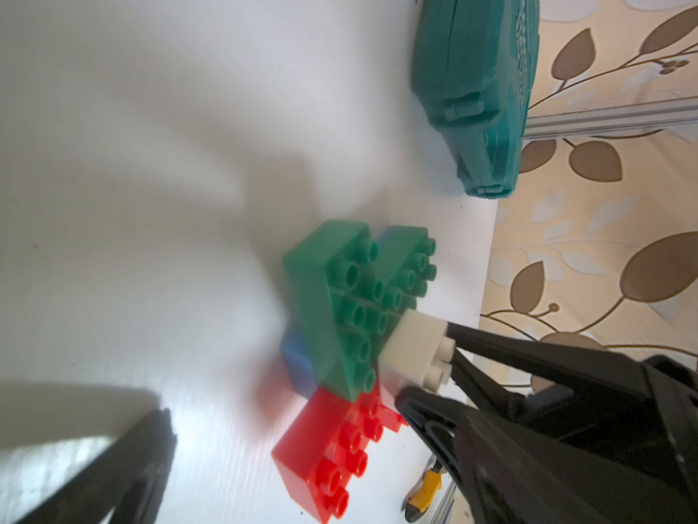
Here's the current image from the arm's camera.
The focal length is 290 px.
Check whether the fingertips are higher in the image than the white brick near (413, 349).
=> No
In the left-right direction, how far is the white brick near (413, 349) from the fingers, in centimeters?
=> Right: 4.3 centimeters
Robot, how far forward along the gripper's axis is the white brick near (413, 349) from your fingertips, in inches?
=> 1.5 inches
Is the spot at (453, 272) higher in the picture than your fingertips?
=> Yes
